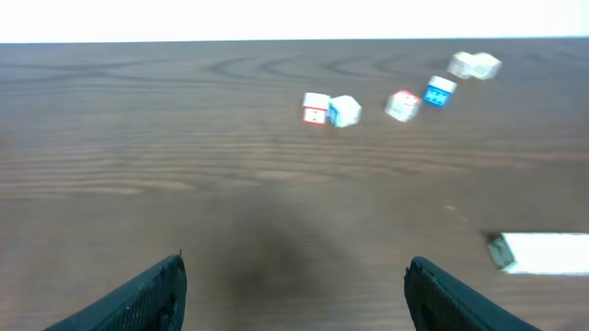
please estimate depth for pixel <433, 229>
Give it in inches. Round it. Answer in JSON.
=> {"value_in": 13}
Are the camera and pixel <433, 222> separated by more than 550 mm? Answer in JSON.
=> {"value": false}
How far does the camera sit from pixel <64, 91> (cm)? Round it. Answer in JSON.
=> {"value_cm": 45}
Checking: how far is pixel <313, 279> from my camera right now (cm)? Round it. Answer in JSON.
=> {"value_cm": 29}
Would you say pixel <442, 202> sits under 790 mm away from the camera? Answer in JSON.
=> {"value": true}
